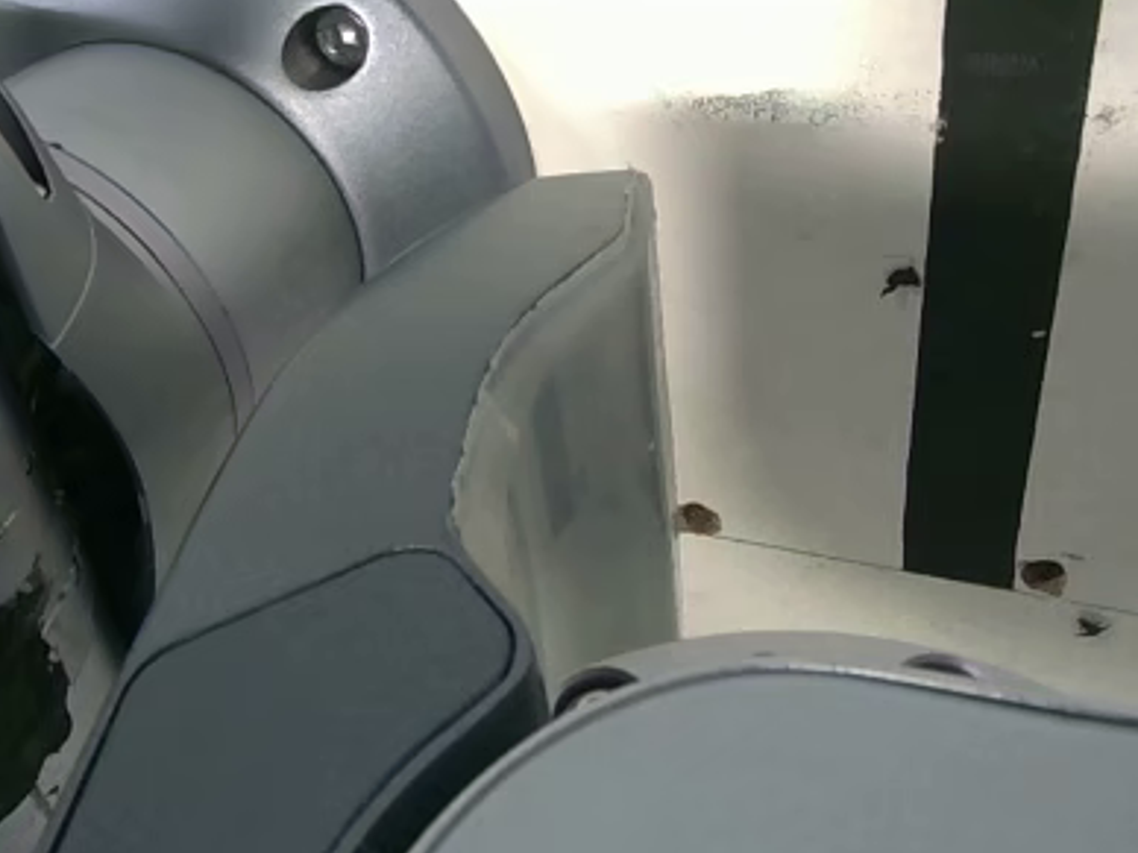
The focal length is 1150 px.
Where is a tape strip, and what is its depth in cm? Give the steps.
Pixel: (1016, 112)
Endpoints: (939, 109), (1081, 130)
Size in the image = √((1081 − 939)² + (130 − 109)²) = 144 px
True size ≈ 2.0 cm
Distance = focal length × true size / size in the image = 1150 × 2.0 / 144 = 16.0 cm
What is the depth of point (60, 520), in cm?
13.1
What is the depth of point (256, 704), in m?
0.067
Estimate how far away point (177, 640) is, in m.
0.071
